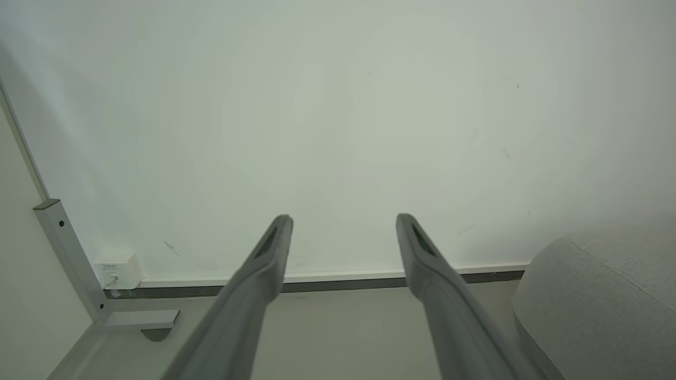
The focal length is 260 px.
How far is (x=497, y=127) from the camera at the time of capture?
24.82 inches

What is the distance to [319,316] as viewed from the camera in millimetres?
715

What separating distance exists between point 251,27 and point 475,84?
0.501 meters

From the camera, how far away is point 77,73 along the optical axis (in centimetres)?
50.4

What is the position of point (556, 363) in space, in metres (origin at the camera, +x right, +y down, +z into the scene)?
(0.428, 0.320, 0.480)

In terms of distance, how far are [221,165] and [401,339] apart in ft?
2.056

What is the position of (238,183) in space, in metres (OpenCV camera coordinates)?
(-0.248, -0.044, 0.635)

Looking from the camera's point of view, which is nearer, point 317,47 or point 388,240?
point 317,47

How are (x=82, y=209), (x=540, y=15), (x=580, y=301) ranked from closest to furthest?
(x=580, y=301)
(x=540, y=15)
(x=82, y=209)

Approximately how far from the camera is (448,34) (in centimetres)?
53.5

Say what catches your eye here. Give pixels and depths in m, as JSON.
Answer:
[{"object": "seat", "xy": [591, 295], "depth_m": 0.424}]

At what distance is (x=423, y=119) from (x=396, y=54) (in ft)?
0.515

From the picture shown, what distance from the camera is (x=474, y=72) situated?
57.2 centimetres

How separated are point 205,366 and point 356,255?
2.364 ft

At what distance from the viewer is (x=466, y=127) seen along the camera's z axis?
625 mm

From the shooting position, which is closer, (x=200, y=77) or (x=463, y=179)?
(x=200, y=77)

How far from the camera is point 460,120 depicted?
61.5 cm

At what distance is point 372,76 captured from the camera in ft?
1.835
